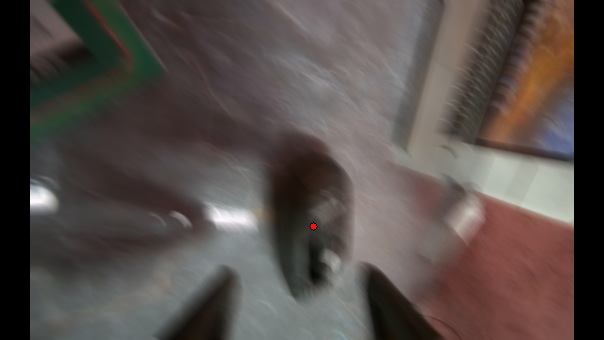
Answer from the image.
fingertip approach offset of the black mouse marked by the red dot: 2.6 cm.
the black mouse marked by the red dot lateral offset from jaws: Right by 0.8 cm.
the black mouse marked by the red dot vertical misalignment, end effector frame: Up by 0.7 cm.
